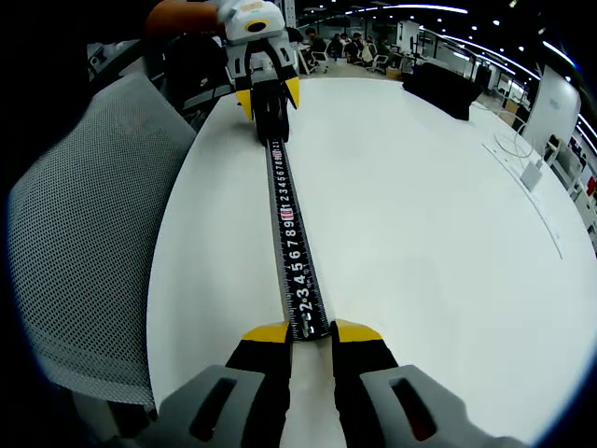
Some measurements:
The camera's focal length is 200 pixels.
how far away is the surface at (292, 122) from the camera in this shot Looks like 11.6 in.
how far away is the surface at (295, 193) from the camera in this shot Looks like 7.3 in.
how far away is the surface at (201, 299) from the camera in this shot Looks like 5.4 in.
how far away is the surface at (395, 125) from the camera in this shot Looks like 11.2 in.
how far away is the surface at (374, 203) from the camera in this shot Looks like 7.3 in.
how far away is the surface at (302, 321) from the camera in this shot Looks like 4.6 in.
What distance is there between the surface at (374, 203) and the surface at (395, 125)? It comes to 8.1 in.
